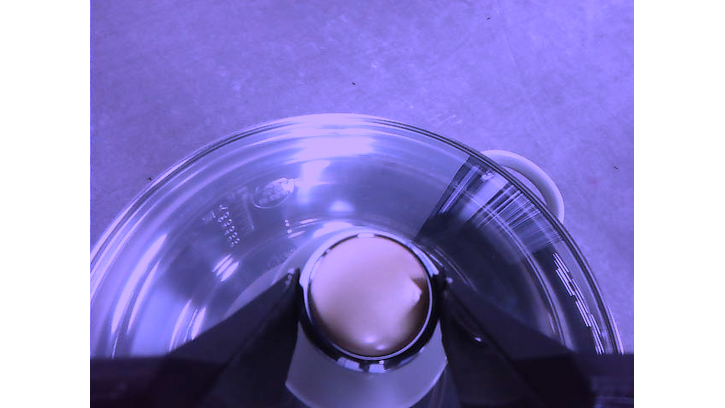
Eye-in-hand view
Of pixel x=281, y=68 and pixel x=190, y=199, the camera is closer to pixel x=190, y=199.
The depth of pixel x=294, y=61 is 41.7 cm.
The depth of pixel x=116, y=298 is 18.0 cm.
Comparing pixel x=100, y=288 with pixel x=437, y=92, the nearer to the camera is pixel x=100, y=288.
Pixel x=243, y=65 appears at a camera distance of 40.4 cm.
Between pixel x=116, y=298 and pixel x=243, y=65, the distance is 29.3 cm.
